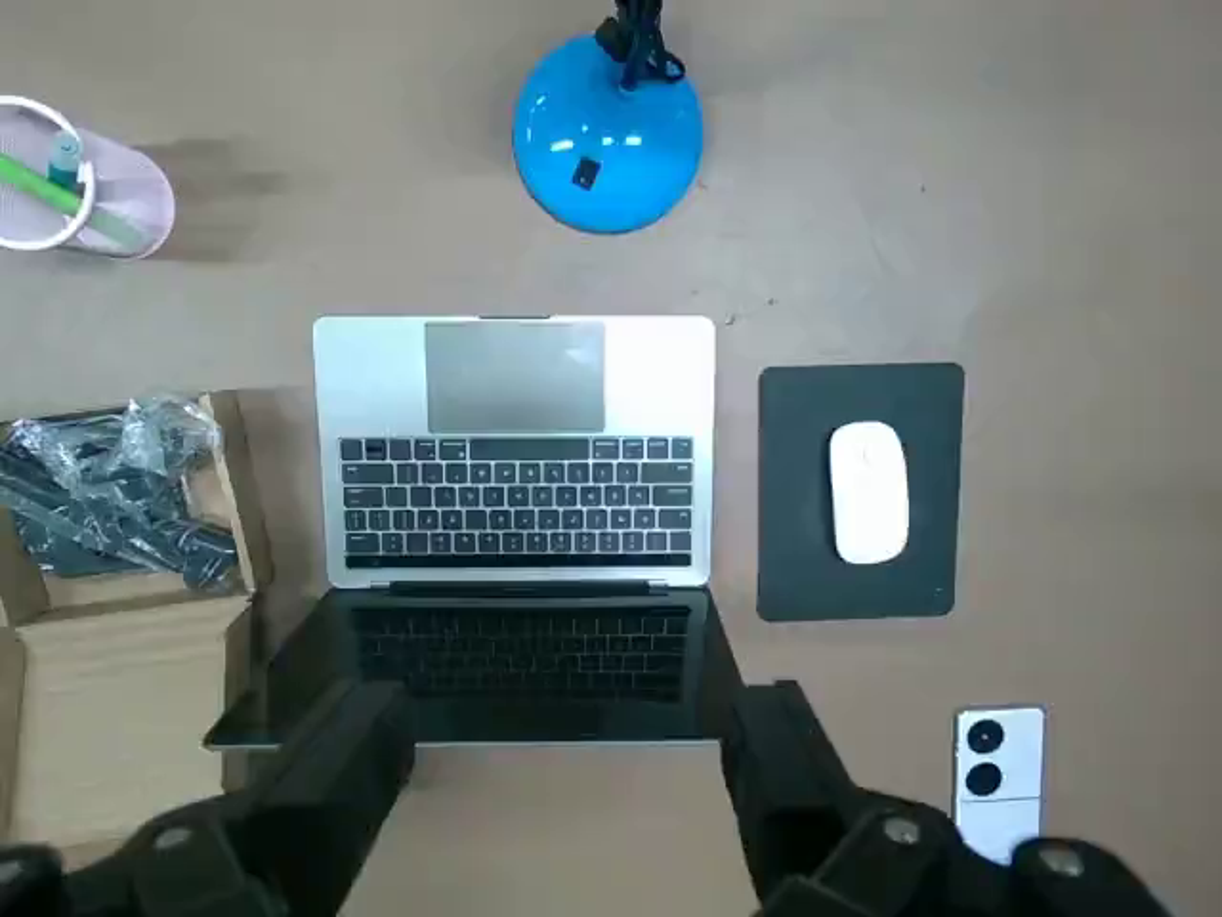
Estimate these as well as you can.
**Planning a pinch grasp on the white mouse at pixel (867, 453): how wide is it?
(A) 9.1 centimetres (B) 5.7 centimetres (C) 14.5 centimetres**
B

